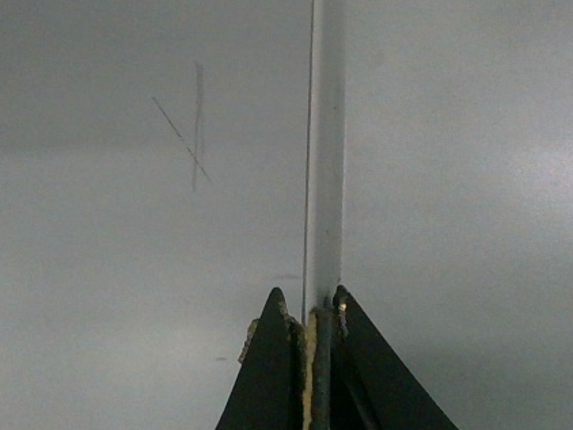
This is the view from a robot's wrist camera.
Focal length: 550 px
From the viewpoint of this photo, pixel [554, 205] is 4.6 inches away.
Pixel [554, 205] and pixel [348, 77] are 2.0 inches apart.
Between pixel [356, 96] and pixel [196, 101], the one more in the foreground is pixel [356, 96].
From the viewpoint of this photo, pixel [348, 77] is 4.8 inches away.
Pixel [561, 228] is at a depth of 4.5 inches.
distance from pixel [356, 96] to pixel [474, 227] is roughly 1.5 inches
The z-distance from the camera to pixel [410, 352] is 4.3 inches.
